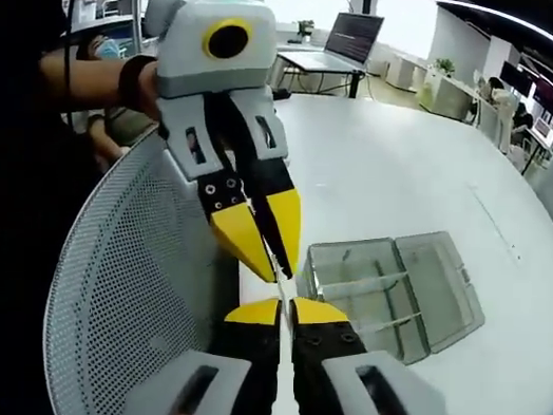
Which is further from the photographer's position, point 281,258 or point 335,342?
point 281,258

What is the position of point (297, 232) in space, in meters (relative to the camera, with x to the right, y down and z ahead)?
(0.012, 0.014, 0.126)

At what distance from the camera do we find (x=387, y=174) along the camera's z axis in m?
0.426

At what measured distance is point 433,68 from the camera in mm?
2644

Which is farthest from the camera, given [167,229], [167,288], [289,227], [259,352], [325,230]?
[325,230]

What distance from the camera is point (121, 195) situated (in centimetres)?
17.0

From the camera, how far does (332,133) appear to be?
0.527 metres

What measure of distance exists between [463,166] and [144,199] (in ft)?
2.550

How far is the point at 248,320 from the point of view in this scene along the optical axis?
8.3 centimetres

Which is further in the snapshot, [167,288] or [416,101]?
[416,101]

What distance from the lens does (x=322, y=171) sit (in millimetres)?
419

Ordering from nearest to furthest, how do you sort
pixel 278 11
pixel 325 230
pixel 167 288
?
pixel 167 288 < pixel 325 230 < pixel 278 11

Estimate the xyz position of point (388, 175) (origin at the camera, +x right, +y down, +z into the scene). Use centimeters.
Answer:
(23.7, -6.5, 42.4)

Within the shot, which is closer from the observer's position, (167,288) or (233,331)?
(233,331)

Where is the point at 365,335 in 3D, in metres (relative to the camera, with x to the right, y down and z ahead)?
(0.105, 0.154, 0.219)

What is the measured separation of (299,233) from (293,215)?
1.1 centimetres

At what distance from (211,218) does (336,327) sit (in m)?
0.078

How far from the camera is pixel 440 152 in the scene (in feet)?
1.732

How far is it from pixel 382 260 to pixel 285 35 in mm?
2647

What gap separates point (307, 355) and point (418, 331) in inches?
8.36

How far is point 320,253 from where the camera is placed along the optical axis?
0.873 feet

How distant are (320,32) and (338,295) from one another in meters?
3.532

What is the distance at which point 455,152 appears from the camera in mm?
545
